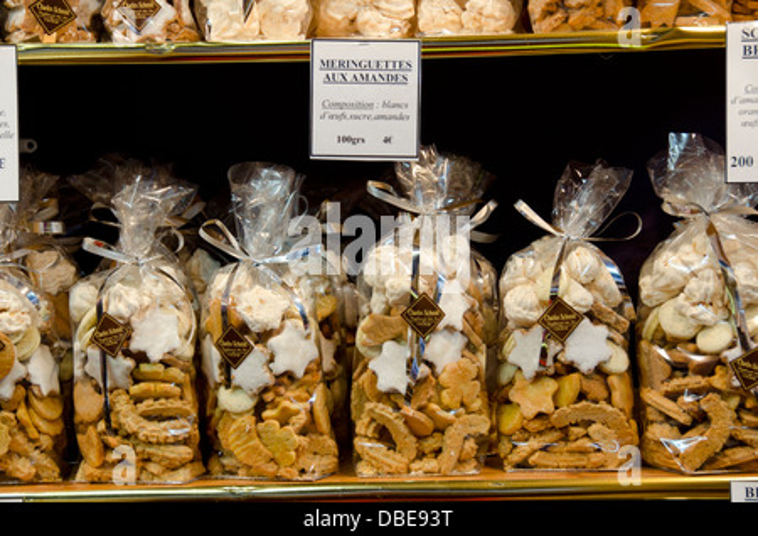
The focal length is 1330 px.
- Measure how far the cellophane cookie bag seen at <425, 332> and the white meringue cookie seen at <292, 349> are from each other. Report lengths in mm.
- Estimated: 117 millimeters.
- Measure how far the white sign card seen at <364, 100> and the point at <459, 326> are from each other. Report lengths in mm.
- Estimated: 211 millimeters.
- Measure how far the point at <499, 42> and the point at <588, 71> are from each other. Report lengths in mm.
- Estimated: 271 millimeters.
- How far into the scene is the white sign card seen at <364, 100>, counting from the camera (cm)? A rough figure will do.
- Depth: 114 centimeters.
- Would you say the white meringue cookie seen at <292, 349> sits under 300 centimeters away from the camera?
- Yep.
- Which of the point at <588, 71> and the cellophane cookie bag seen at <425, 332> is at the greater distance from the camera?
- The point at <588, 71> is further away.
